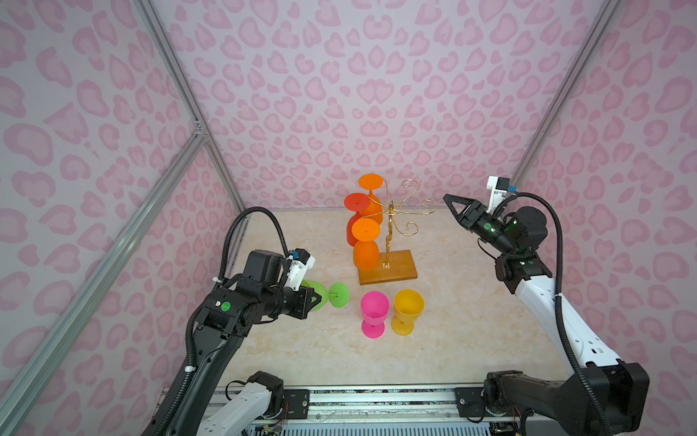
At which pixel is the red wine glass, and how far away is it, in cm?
(358, 202), 77.8 cm
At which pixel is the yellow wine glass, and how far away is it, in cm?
(409, 304), 80.4 cm
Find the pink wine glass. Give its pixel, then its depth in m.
(374, 305), 0.820 m
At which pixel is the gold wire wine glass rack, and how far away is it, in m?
(392, 209), 0.788 m
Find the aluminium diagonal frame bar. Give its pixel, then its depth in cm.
(68, 318), 50.4 cm
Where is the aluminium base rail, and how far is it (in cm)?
(415, 408), 74.6 cm
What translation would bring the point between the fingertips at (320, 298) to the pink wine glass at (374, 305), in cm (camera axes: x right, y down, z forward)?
14.5, 5.4, 14.2
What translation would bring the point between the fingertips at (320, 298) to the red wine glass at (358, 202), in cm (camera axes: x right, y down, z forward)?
9.5, -25.0, 10.0
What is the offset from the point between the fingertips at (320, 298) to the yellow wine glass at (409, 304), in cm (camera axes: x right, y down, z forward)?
24.7, 4.7, 12.6
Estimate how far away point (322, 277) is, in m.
1.019
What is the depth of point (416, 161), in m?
1.083
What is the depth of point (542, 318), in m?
0.500
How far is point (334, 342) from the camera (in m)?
0.861
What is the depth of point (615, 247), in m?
0.736
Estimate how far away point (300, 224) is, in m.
1.193
